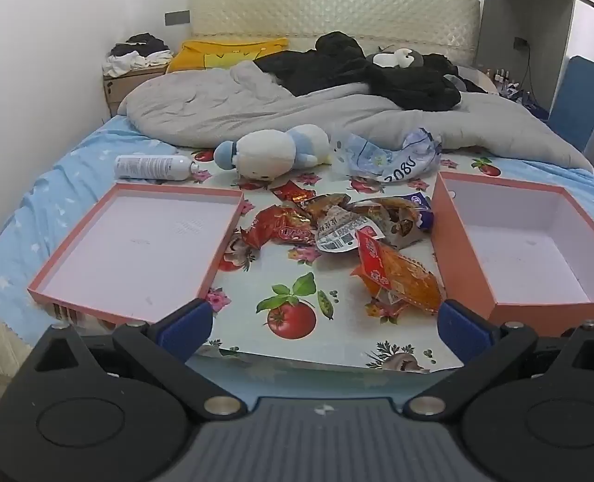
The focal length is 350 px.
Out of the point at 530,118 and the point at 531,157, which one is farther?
the point at 530,118

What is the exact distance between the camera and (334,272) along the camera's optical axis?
559mm

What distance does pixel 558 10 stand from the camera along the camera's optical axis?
1.256 metres

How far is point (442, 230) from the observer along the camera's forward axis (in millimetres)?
555

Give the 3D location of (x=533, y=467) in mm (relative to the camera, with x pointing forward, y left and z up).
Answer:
(35, -35, -36)

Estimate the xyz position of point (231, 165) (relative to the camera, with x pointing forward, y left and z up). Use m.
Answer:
(0.733, 0.144, 0.161)

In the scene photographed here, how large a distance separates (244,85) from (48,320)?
0.992 metres

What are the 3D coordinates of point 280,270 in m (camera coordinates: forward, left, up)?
(0.561, 0.026, -0.047)

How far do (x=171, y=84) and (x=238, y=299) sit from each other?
1095 mm

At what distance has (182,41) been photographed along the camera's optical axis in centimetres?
191.3

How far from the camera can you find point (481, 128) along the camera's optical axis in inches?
34.83

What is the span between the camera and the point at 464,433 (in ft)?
0.155

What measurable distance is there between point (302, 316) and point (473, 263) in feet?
0.808

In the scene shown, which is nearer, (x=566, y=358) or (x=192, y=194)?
(x=566, y=358)

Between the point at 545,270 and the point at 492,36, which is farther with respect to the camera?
the point at 492,36

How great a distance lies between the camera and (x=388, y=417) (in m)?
0.055

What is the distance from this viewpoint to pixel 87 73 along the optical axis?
1502 mm

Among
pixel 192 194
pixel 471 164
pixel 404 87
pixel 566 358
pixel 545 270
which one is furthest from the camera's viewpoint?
pixel 404 87

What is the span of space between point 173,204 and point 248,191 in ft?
0.542

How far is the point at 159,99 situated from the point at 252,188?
25.22 inches

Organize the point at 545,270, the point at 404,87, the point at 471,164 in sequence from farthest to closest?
the point at 404,87
the point at 471,164
the point at 545,270

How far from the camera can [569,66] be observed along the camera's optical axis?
1339 millimetres

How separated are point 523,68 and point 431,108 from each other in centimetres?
152.1
